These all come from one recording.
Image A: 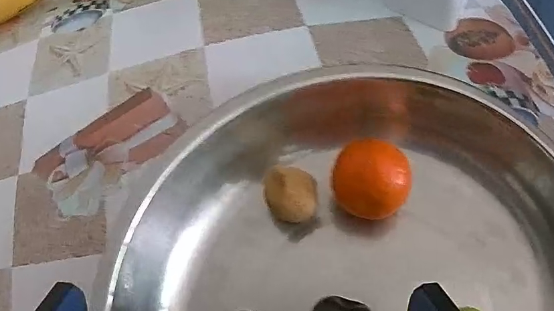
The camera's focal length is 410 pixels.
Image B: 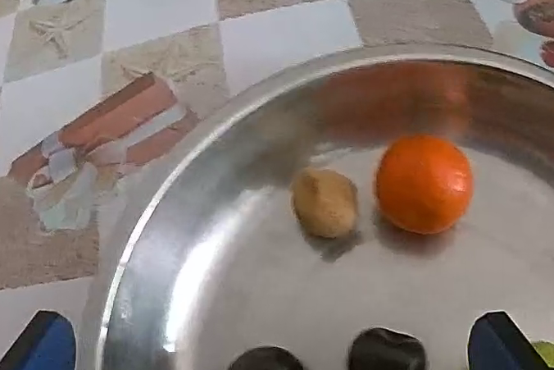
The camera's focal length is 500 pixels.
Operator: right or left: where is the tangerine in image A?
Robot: right
